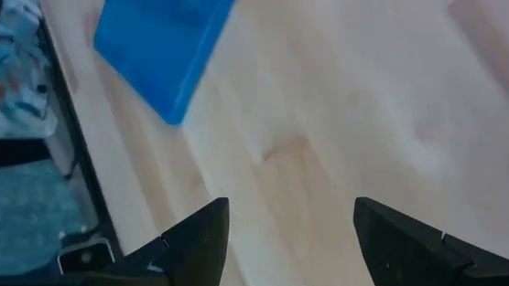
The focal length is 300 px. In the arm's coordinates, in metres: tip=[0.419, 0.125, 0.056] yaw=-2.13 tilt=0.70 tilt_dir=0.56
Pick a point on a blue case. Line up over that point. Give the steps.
Blue case: pixel (157, 36)
Going straight down, the gripper lands at: (360, 193)
Offset right in the image ≈ -0.159 m
Offset up in the image ≈ 0.109 m
Image right, in the arm's axes = (cos(yaw), sin(yaw)) = (cos(-2.13), sin(-2.13)) = (-0.531, -0.848)
Image up, in the arm's axes = (-sin(yaw), cos(yaw)) = (0.848, -0.531)
Move = offset right × image right + offset up × image up = -0.159 × (-0.531, -0.848) + 0.109 × (0.848, -0.531) = (0.177, 0.077) m
Goal = tip + move = (0.419, 0.125) + (0.177, 0.077) = (0.596, 0.202) m
Length of the move = √(0.177² + 0.077²) = 0.193 m
Already lined up (within 0.02 m)? 0.193 ≥ 0.02, so no
